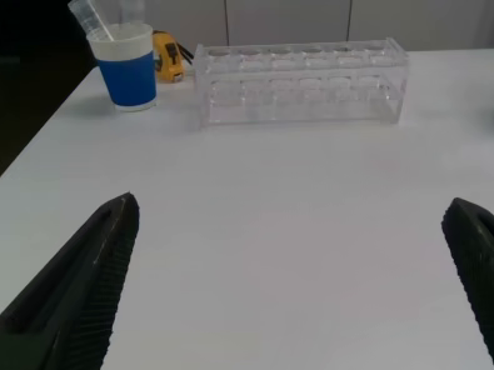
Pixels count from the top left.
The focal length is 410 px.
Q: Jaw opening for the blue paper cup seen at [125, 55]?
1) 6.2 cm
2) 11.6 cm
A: 1
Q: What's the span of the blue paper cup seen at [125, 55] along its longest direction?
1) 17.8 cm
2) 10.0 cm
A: 2
